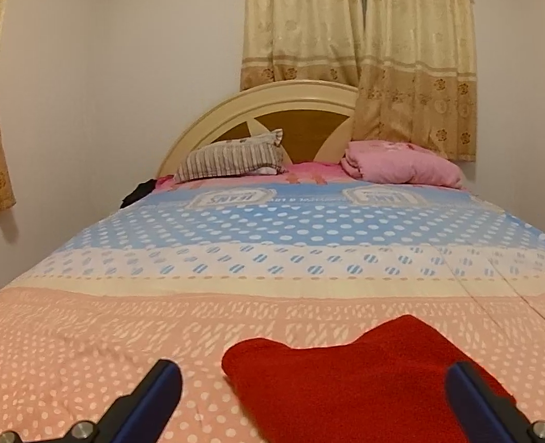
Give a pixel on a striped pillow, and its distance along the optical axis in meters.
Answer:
(231, 161), 1.629 meters

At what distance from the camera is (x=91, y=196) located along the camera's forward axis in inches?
73.83

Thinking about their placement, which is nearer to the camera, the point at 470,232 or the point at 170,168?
the point at 470,232

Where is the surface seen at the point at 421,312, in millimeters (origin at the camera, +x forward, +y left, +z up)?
(385, -205, -122)

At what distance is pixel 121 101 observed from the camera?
1880 mm

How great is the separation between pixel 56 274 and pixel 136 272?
21.9 centimetres

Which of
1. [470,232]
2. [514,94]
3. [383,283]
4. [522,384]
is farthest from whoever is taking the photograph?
[514,94]

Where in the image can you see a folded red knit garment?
(371,426)

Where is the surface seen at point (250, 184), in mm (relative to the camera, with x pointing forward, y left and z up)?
(1398, 99, 166)

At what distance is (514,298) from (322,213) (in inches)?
22.45

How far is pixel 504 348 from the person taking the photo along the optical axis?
285mm

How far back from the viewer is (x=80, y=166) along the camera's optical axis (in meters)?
1.746

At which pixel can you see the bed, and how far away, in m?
(60, 384), 0.272 m

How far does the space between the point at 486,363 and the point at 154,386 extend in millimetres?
349

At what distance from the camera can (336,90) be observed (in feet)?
5.686

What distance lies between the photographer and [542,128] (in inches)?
56.17

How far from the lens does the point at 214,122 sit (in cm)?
185.3

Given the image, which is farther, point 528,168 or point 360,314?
point 528,168

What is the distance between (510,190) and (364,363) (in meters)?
2.201

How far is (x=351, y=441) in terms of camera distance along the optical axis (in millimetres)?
169
